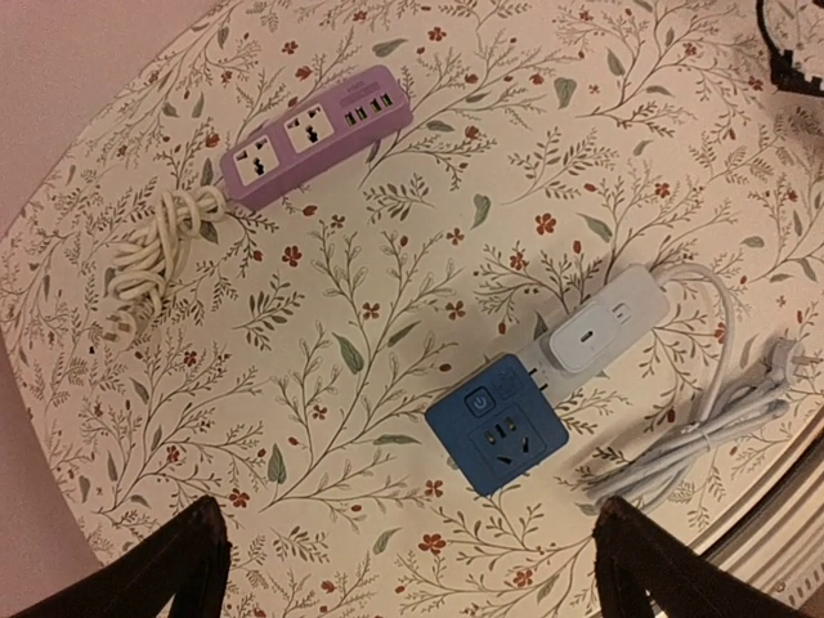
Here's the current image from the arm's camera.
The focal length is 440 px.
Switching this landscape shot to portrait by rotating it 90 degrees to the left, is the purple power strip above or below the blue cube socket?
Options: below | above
below
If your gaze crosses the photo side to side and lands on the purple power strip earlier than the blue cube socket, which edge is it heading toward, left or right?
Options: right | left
right
